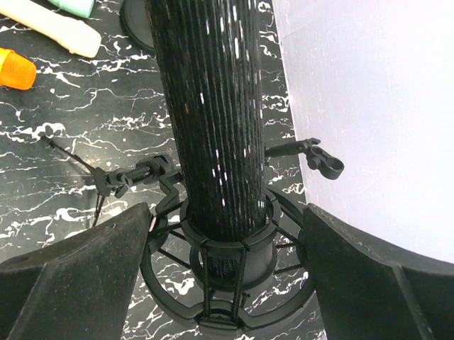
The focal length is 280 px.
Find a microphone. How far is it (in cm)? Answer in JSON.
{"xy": [18, 71], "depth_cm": 36.4}
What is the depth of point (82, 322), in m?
0.08
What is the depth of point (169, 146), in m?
0.52
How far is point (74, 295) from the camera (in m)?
0.08
